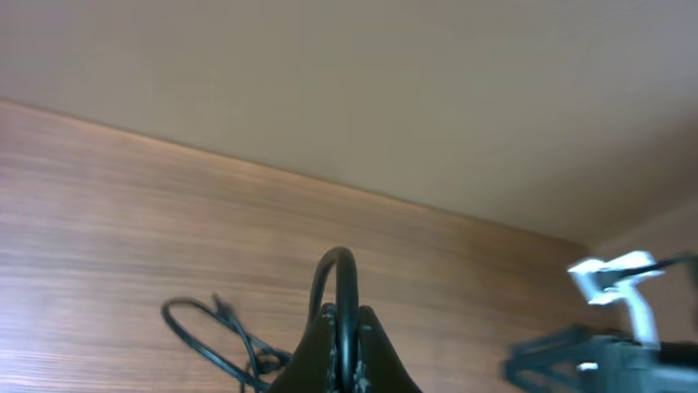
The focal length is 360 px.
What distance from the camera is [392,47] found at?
49.0 cm

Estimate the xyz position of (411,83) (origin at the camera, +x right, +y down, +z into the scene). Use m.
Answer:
(0.094, -0.173, 0.537)

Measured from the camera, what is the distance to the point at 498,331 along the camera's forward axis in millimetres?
654

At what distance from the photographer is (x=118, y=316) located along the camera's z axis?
42.6 centimetres

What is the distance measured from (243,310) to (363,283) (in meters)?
0.202

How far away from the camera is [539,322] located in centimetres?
71.1

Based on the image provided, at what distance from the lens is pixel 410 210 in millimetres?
750

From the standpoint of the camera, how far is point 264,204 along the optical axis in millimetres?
609

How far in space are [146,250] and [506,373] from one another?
18.07 inches

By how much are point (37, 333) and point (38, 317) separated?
18 mm

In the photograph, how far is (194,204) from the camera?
0.555 meters

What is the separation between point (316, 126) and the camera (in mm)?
594

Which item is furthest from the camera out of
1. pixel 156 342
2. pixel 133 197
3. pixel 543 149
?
pixel 543 149

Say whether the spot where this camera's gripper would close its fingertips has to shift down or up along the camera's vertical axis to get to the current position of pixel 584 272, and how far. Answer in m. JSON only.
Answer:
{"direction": "down", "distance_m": 0.031}

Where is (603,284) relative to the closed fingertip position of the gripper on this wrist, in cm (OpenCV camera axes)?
(21.5, 4.0, 20.0)

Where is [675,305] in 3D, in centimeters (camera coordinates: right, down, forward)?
(70.4, 23.3, 75.6)

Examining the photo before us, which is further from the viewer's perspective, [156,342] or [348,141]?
[348,141]

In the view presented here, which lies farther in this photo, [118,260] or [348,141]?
[348,141]

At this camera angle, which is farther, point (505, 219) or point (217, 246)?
point (505, 219)

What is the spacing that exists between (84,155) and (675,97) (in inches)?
37.15

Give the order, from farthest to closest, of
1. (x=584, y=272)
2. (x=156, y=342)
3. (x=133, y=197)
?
(x=133, y=197), (x=156, y=342), (x=584, y=272)

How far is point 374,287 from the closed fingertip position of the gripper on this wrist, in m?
0.521

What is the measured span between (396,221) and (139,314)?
0.462 meters

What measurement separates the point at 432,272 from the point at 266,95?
0.433 m

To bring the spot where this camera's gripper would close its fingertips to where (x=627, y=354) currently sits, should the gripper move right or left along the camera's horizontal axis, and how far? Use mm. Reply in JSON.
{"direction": "right", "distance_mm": 203}

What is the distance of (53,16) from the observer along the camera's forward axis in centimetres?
43.7

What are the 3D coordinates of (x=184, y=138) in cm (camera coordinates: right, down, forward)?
(-28.1, -10.1, 60.0)
